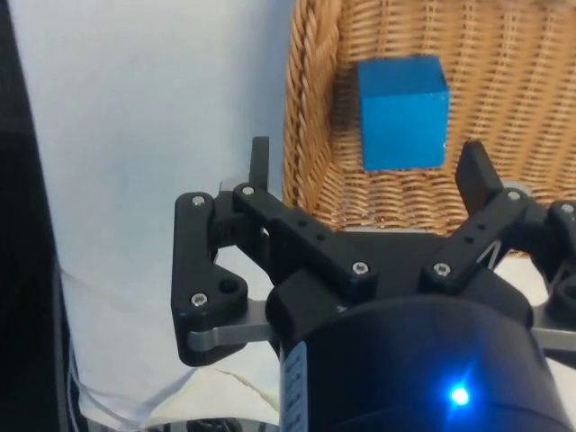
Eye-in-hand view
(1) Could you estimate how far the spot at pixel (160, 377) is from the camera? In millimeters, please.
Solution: 624 mm
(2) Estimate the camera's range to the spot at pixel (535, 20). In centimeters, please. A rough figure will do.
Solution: 33 cm
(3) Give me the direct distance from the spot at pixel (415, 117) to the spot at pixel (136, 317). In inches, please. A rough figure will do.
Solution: 14 in
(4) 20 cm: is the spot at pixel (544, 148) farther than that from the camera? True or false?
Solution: true
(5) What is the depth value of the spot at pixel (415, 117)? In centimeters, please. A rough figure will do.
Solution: 31 cm
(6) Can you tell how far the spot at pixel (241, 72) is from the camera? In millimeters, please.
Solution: 372 mm
